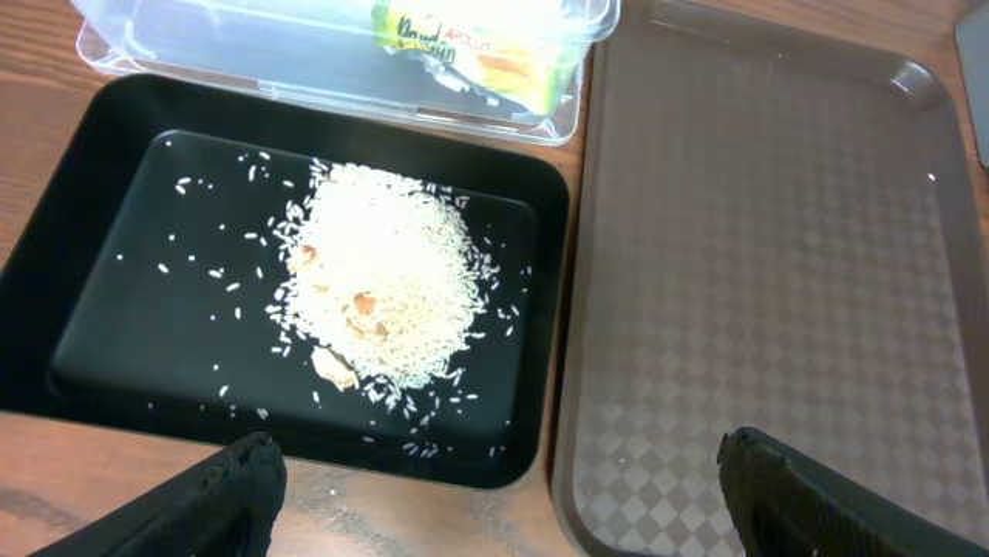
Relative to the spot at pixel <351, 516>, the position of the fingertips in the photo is higher.
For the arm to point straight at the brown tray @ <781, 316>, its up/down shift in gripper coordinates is 9.7 centimeters down.
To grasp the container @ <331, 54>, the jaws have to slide left.
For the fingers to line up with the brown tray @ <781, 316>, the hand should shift 19.0 centimeters right.
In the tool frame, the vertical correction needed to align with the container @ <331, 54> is 6.1 centimeters up.
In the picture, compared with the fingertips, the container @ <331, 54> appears higher.
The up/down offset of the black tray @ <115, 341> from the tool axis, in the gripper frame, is 7.7 centimeters down.
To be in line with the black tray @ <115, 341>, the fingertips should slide 20.9 centimeters left.
